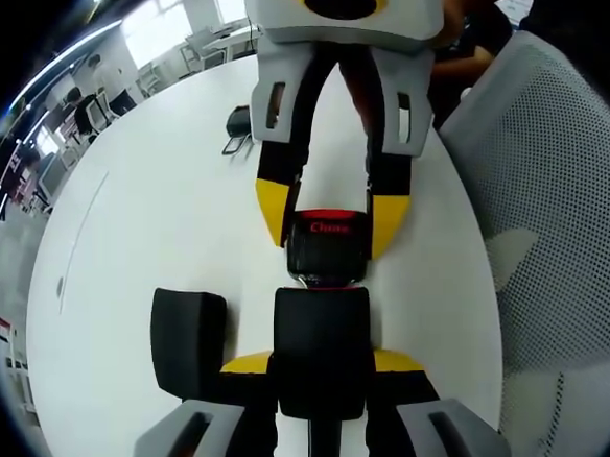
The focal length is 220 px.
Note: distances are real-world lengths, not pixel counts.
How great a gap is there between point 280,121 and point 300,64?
0.035m

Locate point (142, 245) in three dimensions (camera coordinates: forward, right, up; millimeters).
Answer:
(187, -171, -14)

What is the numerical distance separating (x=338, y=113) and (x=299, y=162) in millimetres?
157

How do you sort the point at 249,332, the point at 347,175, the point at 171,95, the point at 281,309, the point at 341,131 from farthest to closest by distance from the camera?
1. the point at 171,95
2. the point at 341,131
3. the point at 347,175
4. the point at 249,332
5. the point at 281,309

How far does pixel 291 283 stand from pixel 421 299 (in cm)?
8.8

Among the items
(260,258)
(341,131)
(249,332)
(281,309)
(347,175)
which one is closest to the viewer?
(281,309)

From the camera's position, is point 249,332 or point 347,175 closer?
point 249,332

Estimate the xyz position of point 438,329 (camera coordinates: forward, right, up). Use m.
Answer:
(0.114, 0.086, -0.065)

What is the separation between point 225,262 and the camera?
0.162 metres

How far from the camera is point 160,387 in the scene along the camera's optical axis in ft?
0.321

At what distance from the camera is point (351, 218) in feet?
0.432

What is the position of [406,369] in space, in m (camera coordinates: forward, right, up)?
(0.070, 0.041, -0.057)

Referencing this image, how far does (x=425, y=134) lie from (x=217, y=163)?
20.3 cm

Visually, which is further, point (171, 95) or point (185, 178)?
point (171, 95)

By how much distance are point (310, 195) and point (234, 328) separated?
117 millimetres

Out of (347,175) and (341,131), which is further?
(341,131)

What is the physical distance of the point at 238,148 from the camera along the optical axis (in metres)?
0.221

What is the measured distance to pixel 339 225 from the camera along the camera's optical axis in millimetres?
131

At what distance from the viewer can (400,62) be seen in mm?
80

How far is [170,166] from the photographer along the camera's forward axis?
0.242 m

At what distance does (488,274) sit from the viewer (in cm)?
12.3

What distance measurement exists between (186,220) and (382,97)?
0.188 meters

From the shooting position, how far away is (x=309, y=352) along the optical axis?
3.75 inches
